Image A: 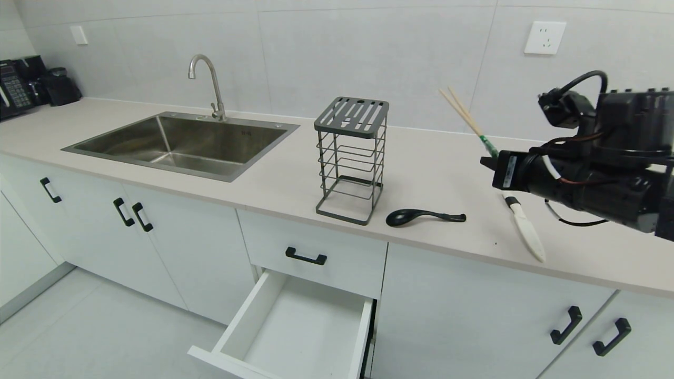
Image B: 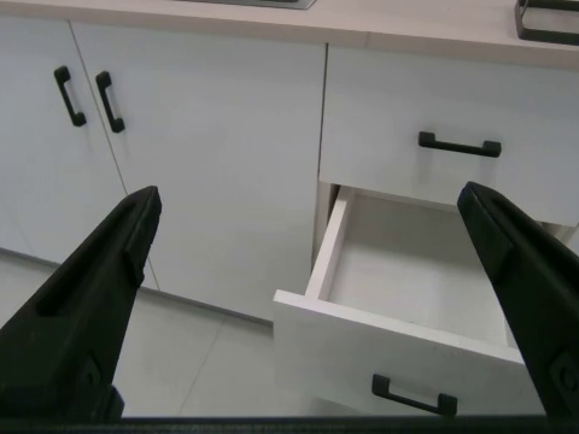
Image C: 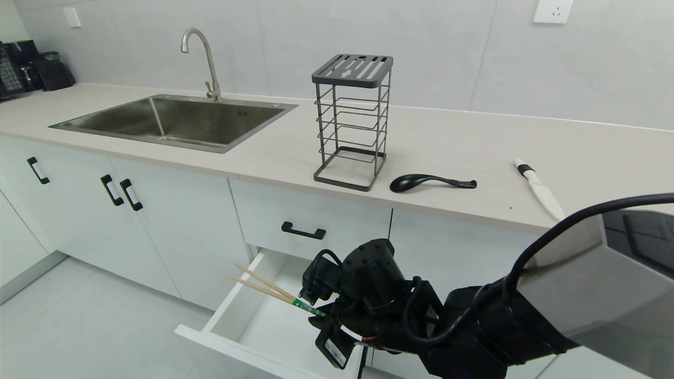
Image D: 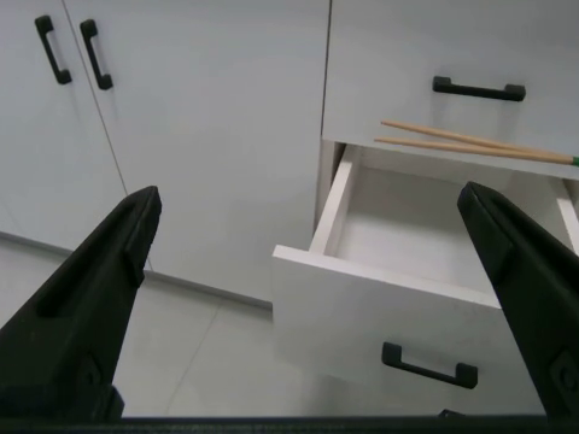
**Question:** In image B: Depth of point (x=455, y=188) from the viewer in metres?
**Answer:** Roughly 0.568m.

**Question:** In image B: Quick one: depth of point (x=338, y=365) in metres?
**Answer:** 0.498m.

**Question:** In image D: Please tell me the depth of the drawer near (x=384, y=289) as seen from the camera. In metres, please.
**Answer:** Approximately 0.384m.

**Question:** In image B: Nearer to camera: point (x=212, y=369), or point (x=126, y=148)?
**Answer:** That's point (x=126, y=148).

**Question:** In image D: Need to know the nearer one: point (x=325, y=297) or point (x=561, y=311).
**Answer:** Point (x=561, y=311) is the nearer one.

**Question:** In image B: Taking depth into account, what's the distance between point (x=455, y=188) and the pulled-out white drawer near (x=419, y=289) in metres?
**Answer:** ~0.205m

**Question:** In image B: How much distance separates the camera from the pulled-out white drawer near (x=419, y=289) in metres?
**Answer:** It's roughly 0.684m from the lens.

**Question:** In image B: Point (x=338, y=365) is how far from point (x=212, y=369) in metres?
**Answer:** Looks like 0.527m.

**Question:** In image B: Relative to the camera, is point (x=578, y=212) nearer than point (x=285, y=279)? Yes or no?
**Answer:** yes

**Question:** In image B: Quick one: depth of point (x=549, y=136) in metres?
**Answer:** I'd say 0.490m.

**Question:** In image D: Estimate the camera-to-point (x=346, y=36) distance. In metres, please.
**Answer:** Maybe 0.482m.

